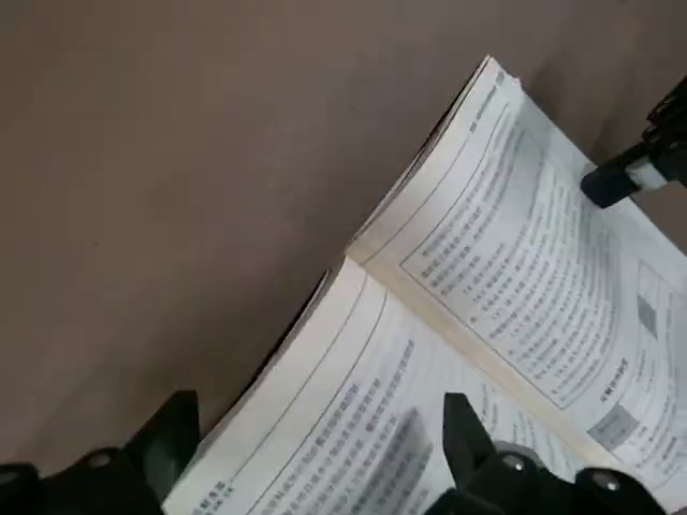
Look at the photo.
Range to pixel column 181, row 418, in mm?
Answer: about 127 mm
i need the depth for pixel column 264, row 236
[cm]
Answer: about 19.3 cm
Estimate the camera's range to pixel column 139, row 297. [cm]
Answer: about 17.0 cm
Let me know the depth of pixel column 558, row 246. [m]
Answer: about 0.219 m
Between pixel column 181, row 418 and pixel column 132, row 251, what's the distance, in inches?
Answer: about 3.1 in
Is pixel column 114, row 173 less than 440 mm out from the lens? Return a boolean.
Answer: true
